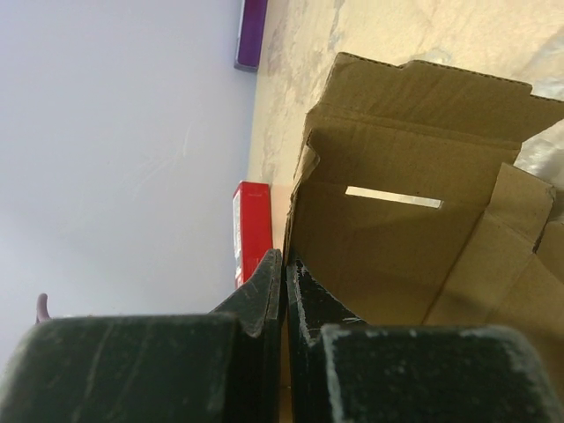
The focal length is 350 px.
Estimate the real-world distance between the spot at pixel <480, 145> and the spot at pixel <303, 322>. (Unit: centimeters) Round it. around 10 centimeters
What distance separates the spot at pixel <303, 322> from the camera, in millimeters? around 75 millimeters
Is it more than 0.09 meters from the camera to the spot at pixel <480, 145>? yes
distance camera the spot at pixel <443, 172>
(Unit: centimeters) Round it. around 13 centimeters
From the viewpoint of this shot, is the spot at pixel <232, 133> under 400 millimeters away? no
